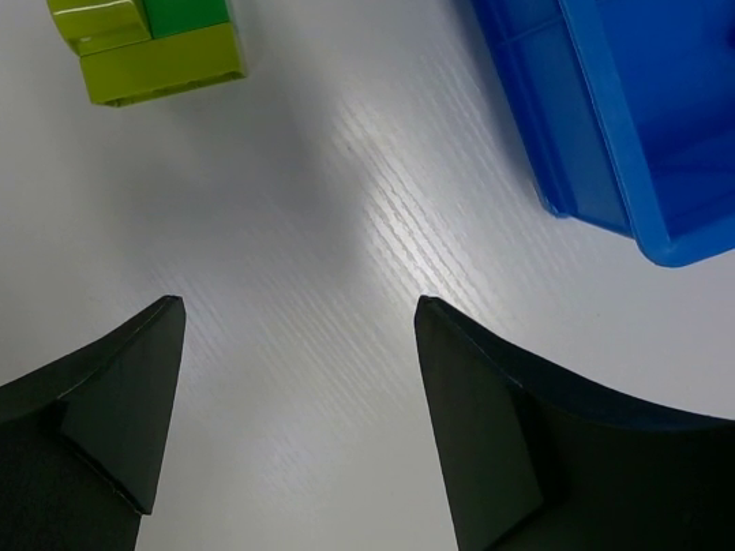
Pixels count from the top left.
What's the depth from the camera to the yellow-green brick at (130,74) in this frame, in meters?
about 0.216 m

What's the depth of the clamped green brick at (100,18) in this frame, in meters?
about 0.201 m

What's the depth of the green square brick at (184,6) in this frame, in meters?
about 0.211 m

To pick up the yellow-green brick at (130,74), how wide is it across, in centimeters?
about 2.1 cm

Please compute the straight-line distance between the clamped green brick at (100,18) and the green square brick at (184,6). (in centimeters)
about 3.3 cm

